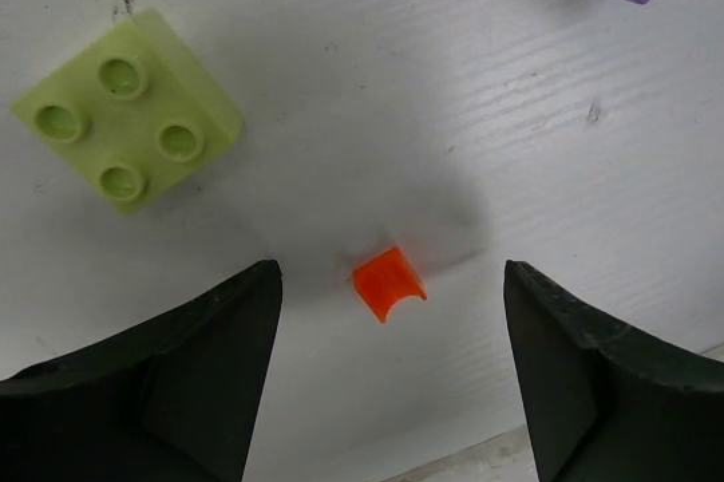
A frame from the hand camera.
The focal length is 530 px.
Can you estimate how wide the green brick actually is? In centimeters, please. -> 3.5 centimeters
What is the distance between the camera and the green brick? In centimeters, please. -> 10.6 centimeters
